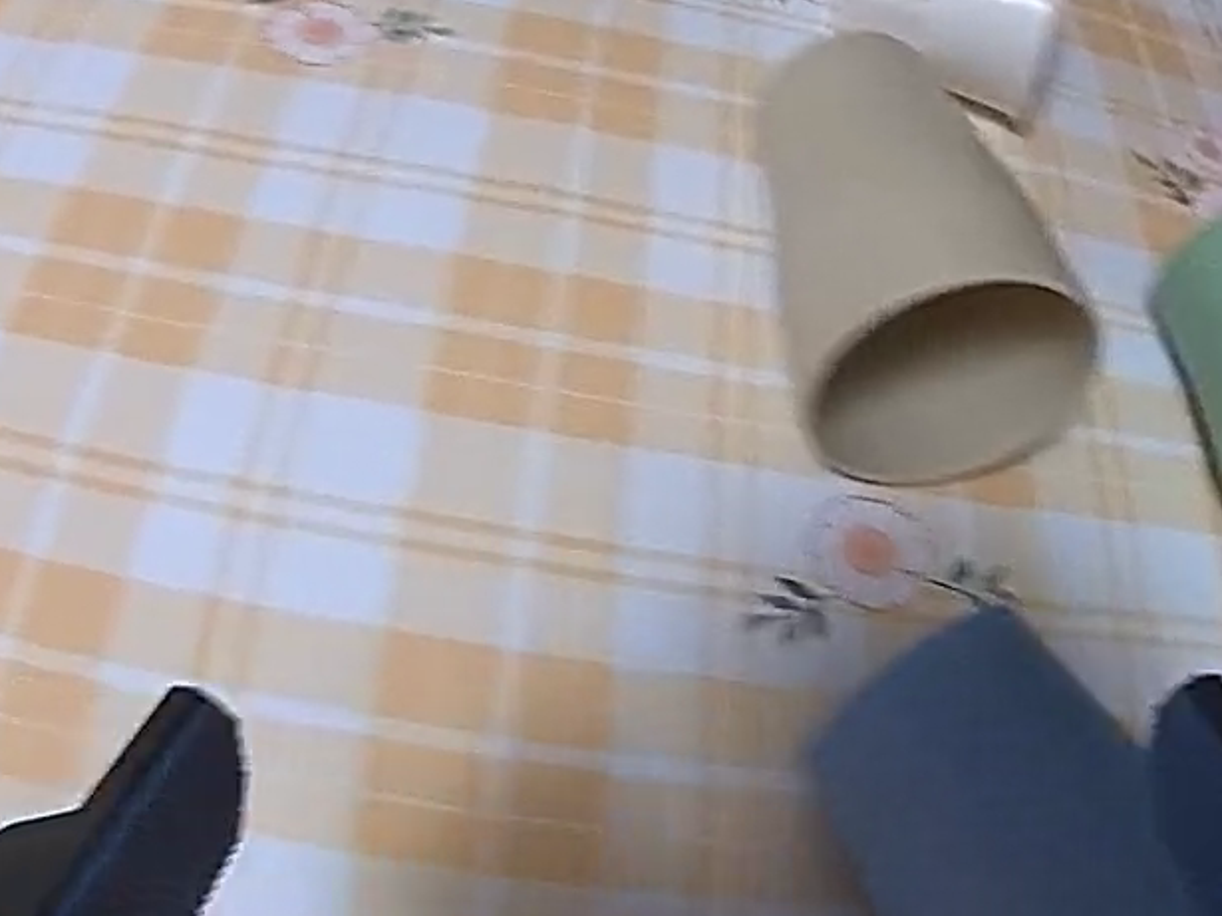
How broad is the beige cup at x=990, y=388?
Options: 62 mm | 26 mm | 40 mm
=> 62 mm
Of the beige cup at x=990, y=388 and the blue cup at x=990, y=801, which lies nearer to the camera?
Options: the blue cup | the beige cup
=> the blue cup
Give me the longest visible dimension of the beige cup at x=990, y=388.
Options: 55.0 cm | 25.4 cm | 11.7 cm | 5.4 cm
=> 11.7 cm
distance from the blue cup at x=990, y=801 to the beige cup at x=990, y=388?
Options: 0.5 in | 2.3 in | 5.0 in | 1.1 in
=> 5.0 in
